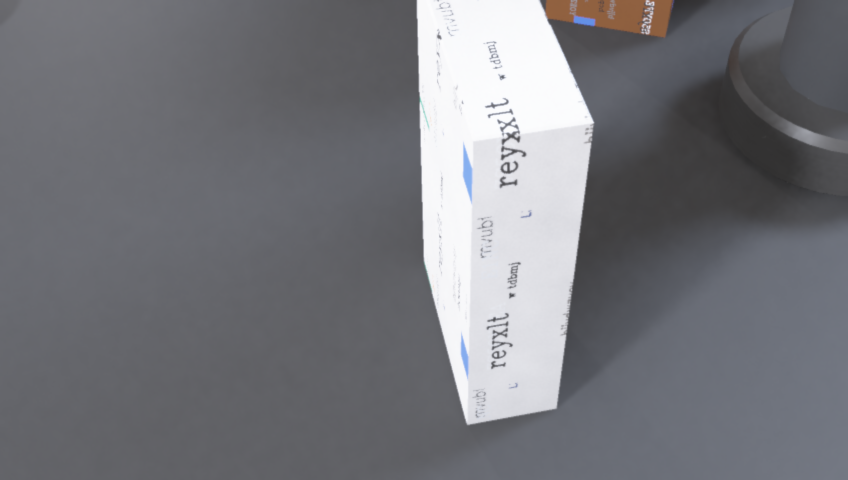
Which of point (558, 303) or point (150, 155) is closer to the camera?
point (558, 303)

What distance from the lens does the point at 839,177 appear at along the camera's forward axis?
51.8cm

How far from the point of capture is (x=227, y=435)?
0.45 metres

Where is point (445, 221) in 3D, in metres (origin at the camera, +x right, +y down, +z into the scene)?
(0.008, -0.007, 0.419)

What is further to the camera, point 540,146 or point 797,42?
point 797,42

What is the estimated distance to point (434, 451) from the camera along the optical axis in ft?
1.46

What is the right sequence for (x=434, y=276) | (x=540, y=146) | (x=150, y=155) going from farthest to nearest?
(x=150, y=155)
(x=434, y=276)
(x=540, y=146)

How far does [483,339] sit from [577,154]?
0.305 ft

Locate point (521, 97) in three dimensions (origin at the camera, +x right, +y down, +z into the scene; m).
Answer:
(0.030, -0.044, 0.344)

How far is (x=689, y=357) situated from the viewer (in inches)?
18.58

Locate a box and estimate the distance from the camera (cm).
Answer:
(500, 197), 35.4 cm

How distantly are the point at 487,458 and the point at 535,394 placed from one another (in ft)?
0.10

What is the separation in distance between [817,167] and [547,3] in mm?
180

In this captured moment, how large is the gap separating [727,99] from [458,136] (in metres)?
0.24

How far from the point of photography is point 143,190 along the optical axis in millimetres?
543

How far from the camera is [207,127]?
571mm

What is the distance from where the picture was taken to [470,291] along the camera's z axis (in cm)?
38.6

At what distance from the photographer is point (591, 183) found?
21.27 inches
